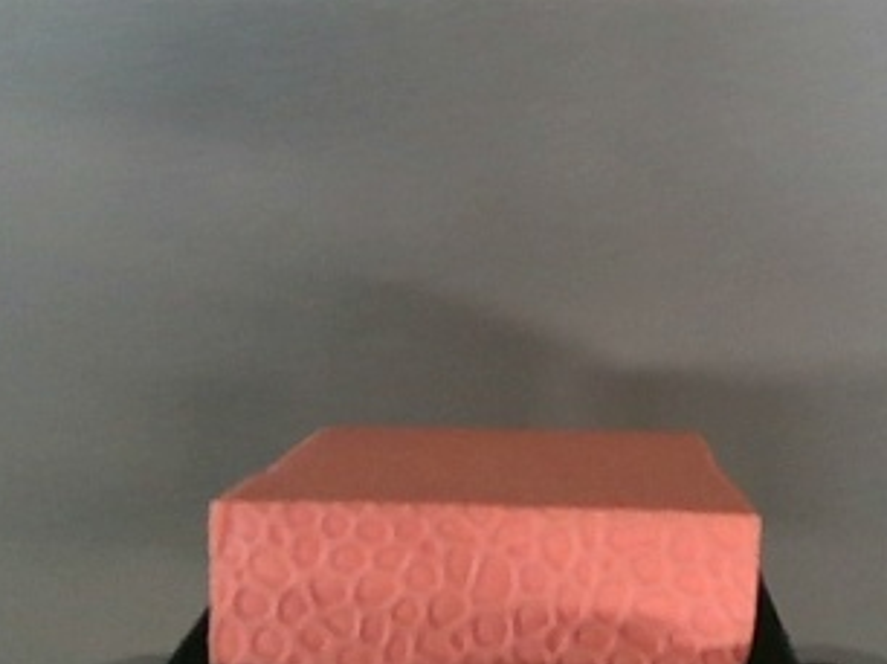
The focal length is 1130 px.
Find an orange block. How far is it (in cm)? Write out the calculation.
Position in the image: (482, 636)
Edges: (210, 645), (746, 645)
Span in the image = 746 - 210 = 536 px
Actual span ≈ 5.8 cm
Distance = focal length · actual span / span in the image = 1130 · 5.8 / 536 = 12.2 cm
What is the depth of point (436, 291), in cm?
23.9
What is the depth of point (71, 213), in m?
0.250
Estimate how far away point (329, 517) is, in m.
0.119
